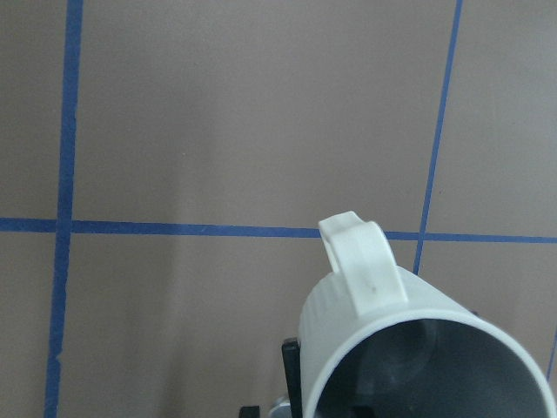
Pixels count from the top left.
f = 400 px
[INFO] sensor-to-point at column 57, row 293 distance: 0.31 metres
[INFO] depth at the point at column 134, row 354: 0.34 metres
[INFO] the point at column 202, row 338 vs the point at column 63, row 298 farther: the point at column 202, row 338
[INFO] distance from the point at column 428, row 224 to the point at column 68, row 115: 0.41 metres
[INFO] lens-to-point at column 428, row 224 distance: 0.50 metres
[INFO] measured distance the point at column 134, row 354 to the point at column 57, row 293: 0.08 metres
